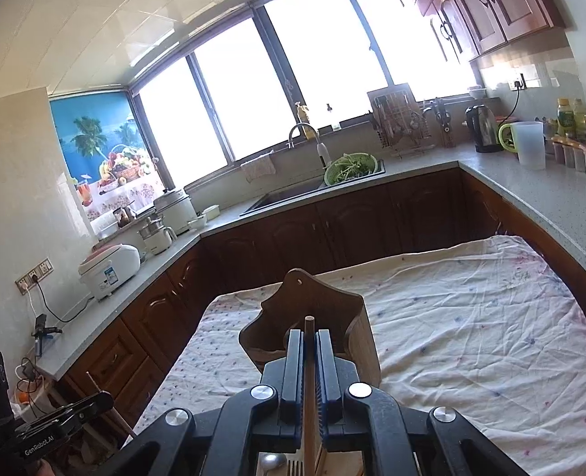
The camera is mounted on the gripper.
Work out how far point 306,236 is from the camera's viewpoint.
140.7 cm.

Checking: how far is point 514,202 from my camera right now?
55.9 cm.

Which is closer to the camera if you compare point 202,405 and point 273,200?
Point 202,405.

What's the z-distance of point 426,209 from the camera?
118.3 cm.

